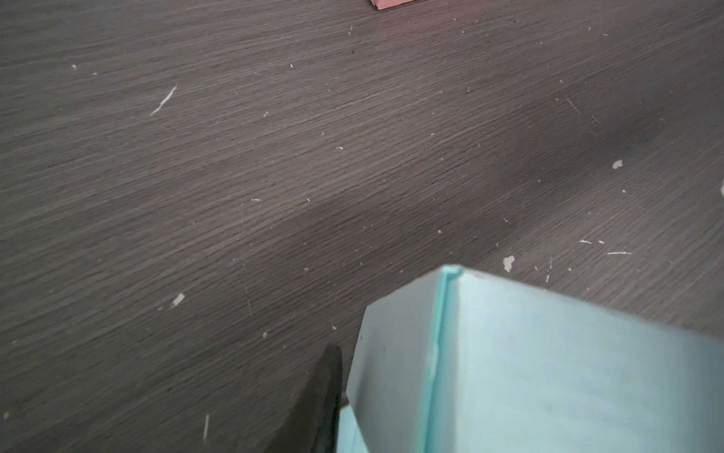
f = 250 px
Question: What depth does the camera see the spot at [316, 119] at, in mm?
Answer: The camera is 172 millimeters from the spot at [316, 119].

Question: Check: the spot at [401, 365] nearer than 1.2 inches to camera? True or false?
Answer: False.

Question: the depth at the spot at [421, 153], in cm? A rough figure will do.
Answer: About 18 centimeters from the camera.

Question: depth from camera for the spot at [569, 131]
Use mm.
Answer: Close to 208 millimeters.

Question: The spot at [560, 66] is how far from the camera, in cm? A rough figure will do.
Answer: Roughly 23 centimeters.

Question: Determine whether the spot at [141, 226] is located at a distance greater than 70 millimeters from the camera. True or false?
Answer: True.

